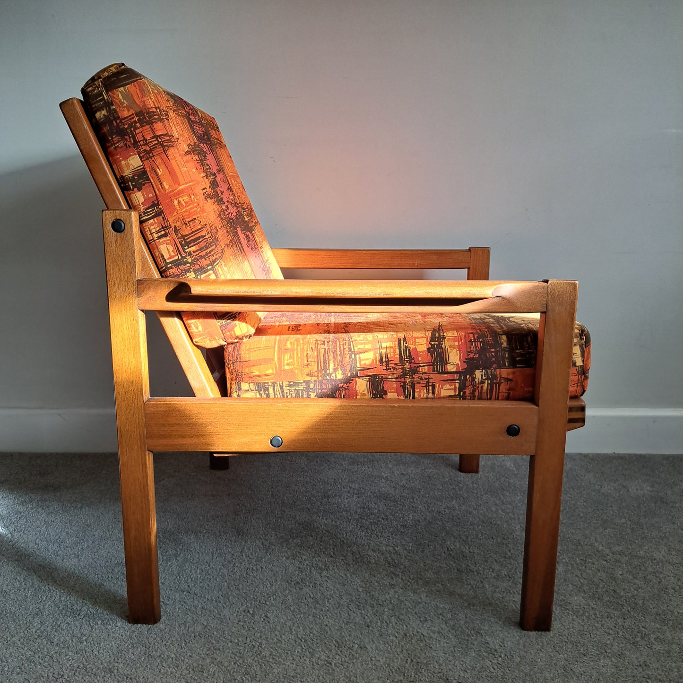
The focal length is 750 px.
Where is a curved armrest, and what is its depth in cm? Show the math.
Position in the image: (345, 295)
Endpoints: (141, 295), (543, 298)
Size in pixels = √((543 − 141)² + (298 − 295)²) = 402 px
Actual size ≈ 56.1 cm
Depth = focal length × actual size / size in pixels = 750 × 56.1 / 402 = 104.7 cm
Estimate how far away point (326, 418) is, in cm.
108.7
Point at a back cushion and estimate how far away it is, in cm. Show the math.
Position in the image: (179, 190)
Endpoints: (112, 65), (253, 332)
Size in pixels = √((253 − 112)² + (332 − 65)²) = 302 px
Actual size ≈ 44.5 cm
Depth = focal length × actual size / size in pixels = 750 × 44.5 / 302 = 110.5 cm
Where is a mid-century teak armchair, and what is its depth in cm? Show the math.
Position in the image: (323, 404)
Endpoints: (61, 105), (561, 470)
Size in pixels = √((561 − 61)² + (470 − 105)²) = 619 px
Actual size ≈ 90.0 cm
Depth = focal length × actual size / size in pixels = 750 × 90.0 / 619 = 109.0 cm
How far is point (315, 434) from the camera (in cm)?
109.0
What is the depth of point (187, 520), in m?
1.428
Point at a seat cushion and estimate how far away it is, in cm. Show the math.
Position in the image: (394, 357)
Endpoints: (225, 359), (589, 354)
Size in pixels = √((589 − 225)² + (359 − 354)²) = 364 px
Actual size ≈ 53.4 cm
Depth = focal length × actual size / size in pixels = 750 × 53.4 / 364 = 110.0 cm
